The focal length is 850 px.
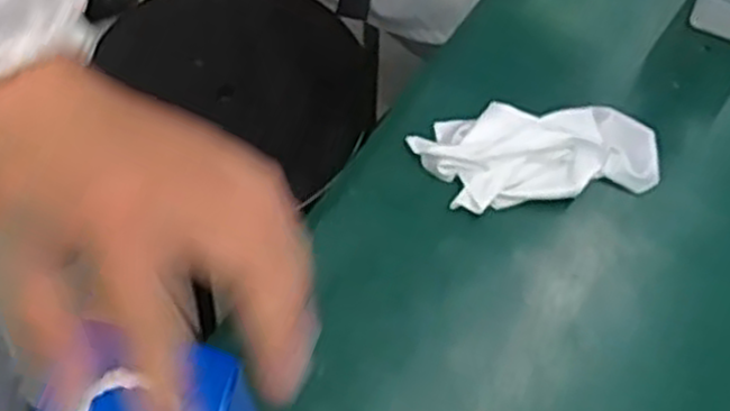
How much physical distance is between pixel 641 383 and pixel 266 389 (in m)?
0.288

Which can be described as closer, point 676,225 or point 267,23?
point 676,225

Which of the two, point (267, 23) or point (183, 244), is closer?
point (183, 244)

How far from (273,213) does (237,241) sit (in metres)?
0.020

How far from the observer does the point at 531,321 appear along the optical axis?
1.704ft

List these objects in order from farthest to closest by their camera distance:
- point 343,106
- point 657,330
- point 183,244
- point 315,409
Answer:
point 343,106 > point 657,330 > point 315,409 > point 183,244

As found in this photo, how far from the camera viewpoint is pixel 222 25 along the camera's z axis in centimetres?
94.3

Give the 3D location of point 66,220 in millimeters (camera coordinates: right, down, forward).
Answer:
(-108, 5, 302)

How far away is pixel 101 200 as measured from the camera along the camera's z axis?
30.3 centimetres

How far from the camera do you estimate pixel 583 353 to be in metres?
0.522

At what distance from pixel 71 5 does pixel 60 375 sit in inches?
5.72

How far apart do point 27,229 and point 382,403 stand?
0.789 ft

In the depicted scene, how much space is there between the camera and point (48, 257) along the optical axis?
0.990ft

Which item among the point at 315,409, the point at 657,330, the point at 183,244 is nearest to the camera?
the point at 183,244

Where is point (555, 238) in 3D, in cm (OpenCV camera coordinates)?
(11.9, 2.0, 53.9)

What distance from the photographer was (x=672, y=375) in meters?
0.524

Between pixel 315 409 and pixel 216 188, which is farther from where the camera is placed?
pixel 315 409

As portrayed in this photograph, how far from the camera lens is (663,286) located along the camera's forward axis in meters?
0.544

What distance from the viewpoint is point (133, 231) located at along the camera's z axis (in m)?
0.304

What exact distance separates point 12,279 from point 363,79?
668 mm

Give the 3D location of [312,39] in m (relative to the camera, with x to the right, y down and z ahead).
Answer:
(-0.059, -0.187, 0.943)

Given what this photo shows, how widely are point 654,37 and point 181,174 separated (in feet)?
1.293

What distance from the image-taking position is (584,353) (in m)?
0.522
